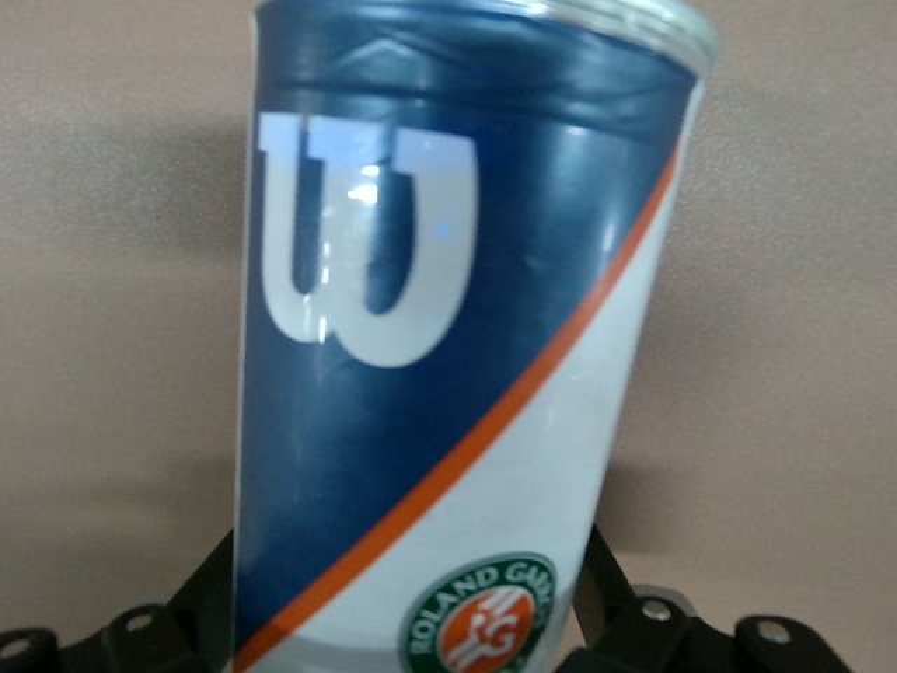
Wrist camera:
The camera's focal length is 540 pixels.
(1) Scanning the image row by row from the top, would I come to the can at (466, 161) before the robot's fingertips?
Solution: yes
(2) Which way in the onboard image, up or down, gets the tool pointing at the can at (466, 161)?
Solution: up
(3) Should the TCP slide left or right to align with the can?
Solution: right
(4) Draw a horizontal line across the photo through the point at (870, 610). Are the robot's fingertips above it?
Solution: yes
